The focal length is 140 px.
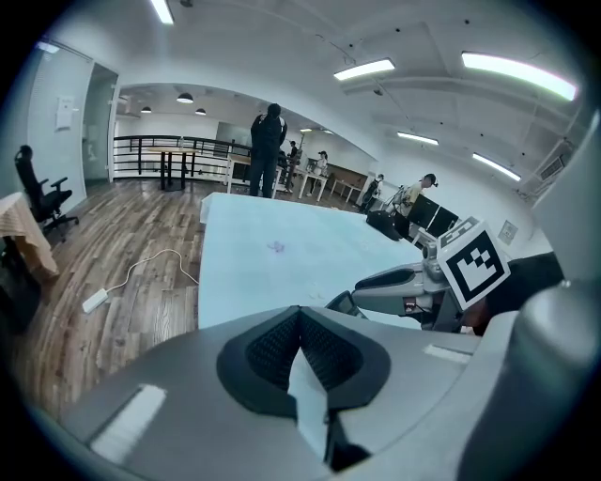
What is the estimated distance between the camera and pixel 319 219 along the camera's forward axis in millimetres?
656

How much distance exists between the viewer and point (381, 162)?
186.53 inches

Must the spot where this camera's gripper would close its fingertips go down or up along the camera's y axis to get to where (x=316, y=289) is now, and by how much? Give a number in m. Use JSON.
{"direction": "down", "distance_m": 0.055}

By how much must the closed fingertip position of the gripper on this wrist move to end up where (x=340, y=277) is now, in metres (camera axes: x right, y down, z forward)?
(0.095, 0.047, 0.229)

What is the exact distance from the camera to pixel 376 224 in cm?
85.5

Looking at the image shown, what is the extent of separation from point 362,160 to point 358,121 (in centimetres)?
174.7

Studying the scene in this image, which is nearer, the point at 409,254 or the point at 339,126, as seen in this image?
the point at 409,254

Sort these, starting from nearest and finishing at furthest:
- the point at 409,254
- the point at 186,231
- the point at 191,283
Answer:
the point at 409,254
the point at 191,283
the point at 186,231

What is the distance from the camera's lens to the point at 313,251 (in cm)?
40.5

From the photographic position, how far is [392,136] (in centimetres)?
409.3

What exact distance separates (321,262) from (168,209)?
2284 mm

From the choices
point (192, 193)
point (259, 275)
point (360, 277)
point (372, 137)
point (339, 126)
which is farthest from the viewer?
point (372, 137)

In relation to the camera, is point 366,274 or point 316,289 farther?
point 366,274

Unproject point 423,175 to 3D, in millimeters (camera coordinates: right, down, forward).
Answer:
(4108, -2076, 3571)

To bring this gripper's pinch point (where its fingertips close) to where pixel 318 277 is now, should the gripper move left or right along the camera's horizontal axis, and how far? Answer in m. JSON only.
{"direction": "right", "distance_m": 0.037}

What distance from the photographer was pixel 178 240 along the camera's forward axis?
3.862ft

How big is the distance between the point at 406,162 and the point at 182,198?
6.403m

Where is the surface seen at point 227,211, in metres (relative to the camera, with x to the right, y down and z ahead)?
(-0.243, -0.088, 0.446)

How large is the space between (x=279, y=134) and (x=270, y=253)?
90.36 inches

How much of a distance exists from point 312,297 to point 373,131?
600.6 centimetres

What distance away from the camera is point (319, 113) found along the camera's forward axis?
10.218 ft

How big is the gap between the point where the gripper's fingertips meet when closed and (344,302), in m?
0.082

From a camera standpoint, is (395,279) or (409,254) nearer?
(395,279)

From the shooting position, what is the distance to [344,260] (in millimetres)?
414

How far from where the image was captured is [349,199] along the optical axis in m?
5.943

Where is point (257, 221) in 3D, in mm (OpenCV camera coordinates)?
(-137, -55, 456)

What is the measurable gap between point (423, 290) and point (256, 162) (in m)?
2.462
